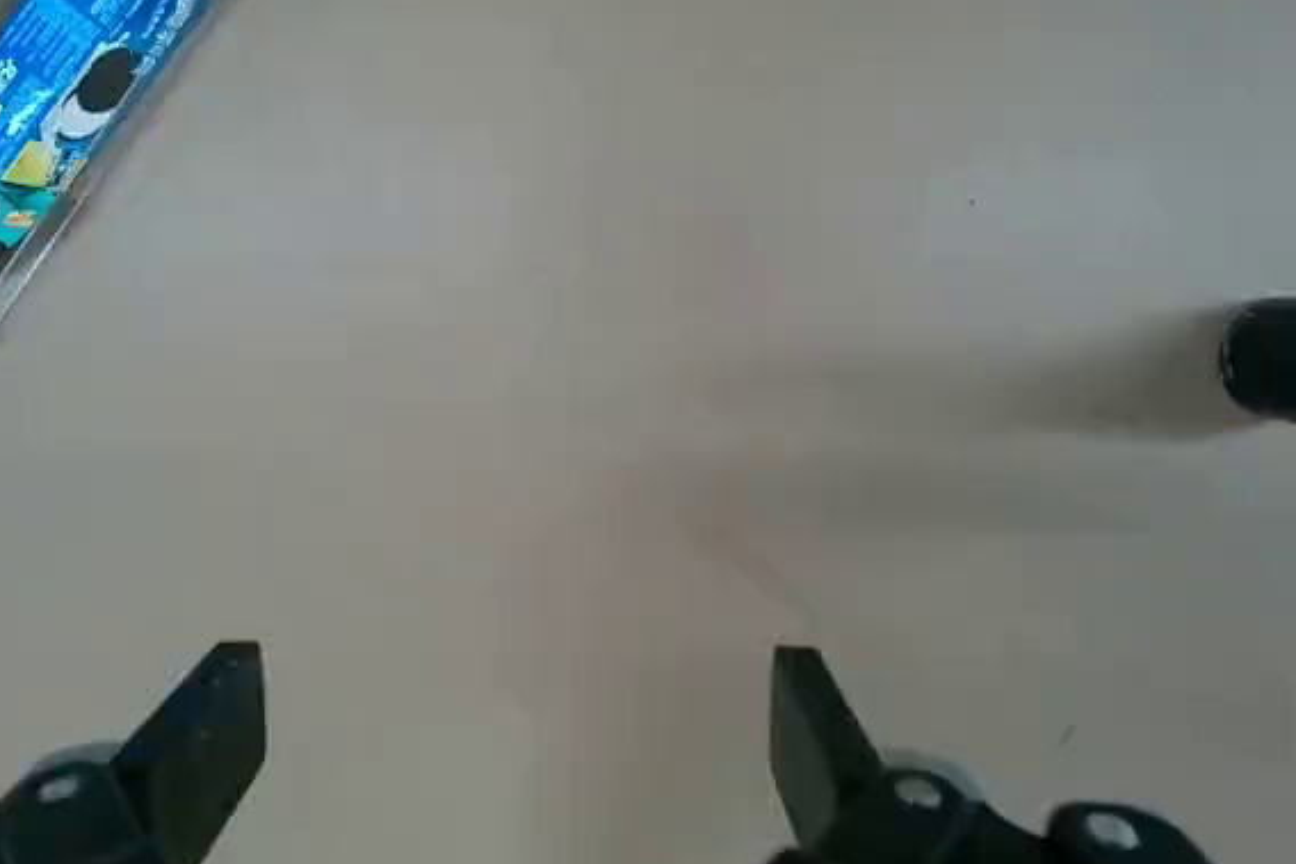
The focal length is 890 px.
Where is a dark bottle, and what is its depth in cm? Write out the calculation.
Location: (1260, 363)
Edges: (1256, 299), (1256, 416)
Size in the image = 416 - 299 = 117 px
Real size ~ 8.0 cm
Depth = focal length * real size / size in the image = 890 * 8.0 / 117 = 60.9 cm
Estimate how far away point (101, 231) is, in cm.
62.3
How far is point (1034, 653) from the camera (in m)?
0.640
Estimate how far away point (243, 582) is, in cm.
64.9
